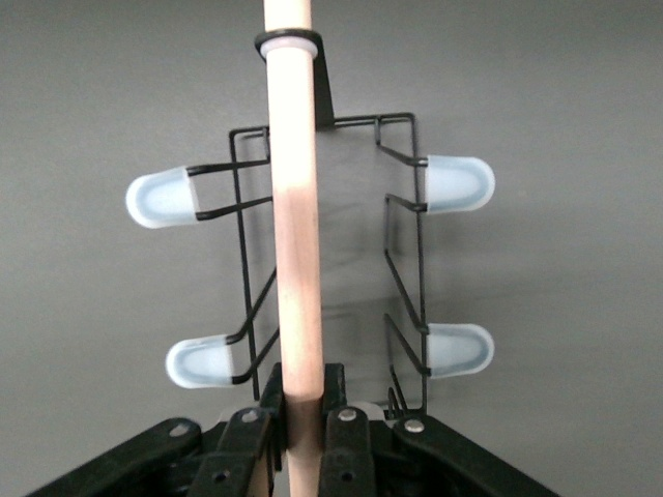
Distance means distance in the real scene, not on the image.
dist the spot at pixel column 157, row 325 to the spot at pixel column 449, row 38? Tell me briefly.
They're about 31.2 centimetres apart.
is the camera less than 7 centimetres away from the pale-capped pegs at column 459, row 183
No.
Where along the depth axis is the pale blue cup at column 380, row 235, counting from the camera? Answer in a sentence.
This image doesn't seem to have a pale blue cup in it.
